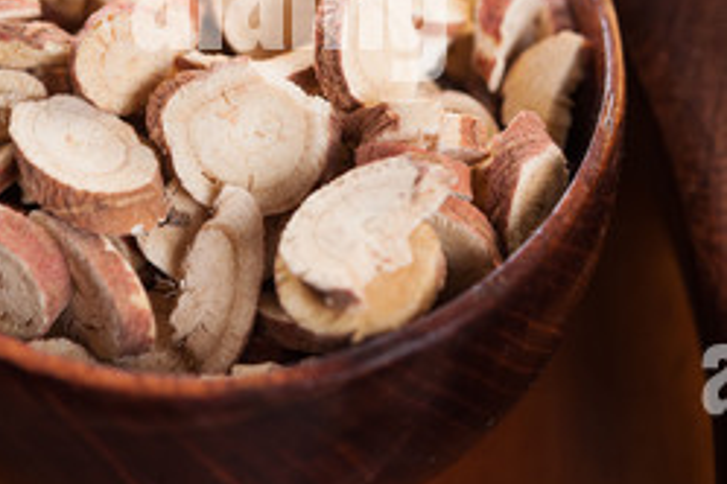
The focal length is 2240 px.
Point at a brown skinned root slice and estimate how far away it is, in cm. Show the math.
Position in the image: (363, 252)
Endpoints: (305, 328), (433, 167)
Size in pixels = sqrt((433 - 305)^2 + (328 - 167)^2) = 206 px
True size ≈ 2.0 cm
Distance from the camera = focal length * true size / size in pixels = 2240 * 2.0 / 206 = 21.7 cm
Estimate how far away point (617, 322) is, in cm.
26.3
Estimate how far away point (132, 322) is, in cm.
21.8
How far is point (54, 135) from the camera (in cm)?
22.6
